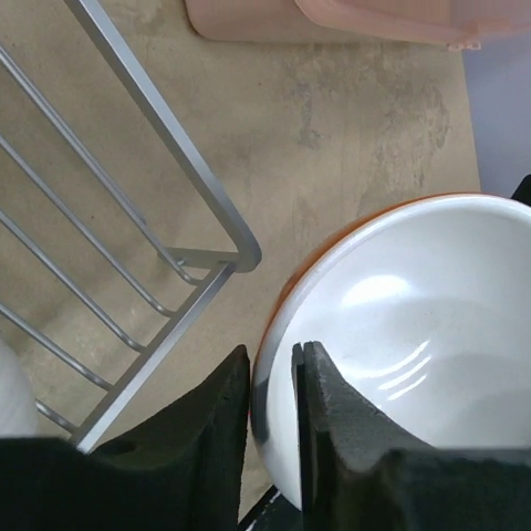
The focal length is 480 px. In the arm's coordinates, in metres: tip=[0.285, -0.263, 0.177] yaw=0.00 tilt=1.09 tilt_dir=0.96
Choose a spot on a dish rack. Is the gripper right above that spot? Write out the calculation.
Dish rack: pixel (220, 262)
Spot straight below the gripper: (63, 310)
Offset right in the image ≈ 0.057 m
Offset up in the image ≈ 0.026 m
Image right, in the arm's axes = (cos(yaw), sin(yaw)) = (cos(0.00), sin(0.00)) = (1.000, 0.000)
Image up, in the arm's axes = (-sin(yaw), cos(yaw)) = (0.000, 1.000)
Move = offset right × image right + offset up × image up = 0.057 × (1.000, 0.000) + 0.026 × (0.000, 1.000) = (0.057, 0.026) m
Target = tip + move = (0.285, -0.263) + (0.057, 0.026) = (0.342, -0.237) m
Length of the move = √(0.057² + 0.026²) = 0.063 m
Lined up (within 0.02 m)? 0.063 ≥ 0.02, so no
